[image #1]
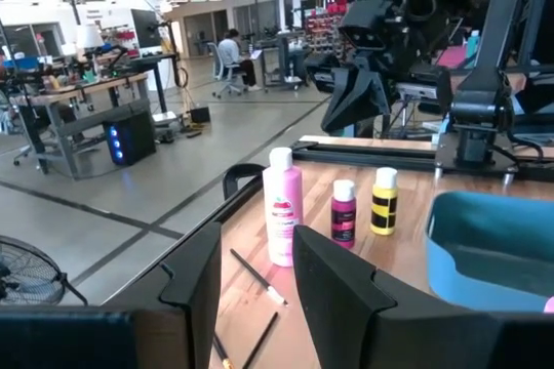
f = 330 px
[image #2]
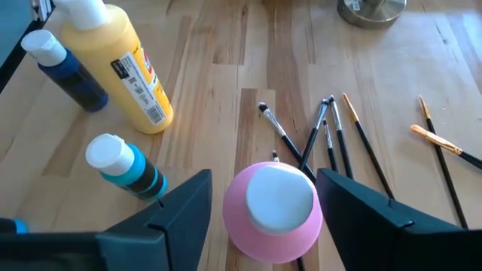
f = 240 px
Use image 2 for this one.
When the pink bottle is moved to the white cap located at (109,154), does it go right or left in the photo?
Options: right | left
left
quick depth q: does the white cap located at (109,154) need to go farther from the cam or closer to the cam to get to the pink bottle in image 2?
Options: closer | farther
closer
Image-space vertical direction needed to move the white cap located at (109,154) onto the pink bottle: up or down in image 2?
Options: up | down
down
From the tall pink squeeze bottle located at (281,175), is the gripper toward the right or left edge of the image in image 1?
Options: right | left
left
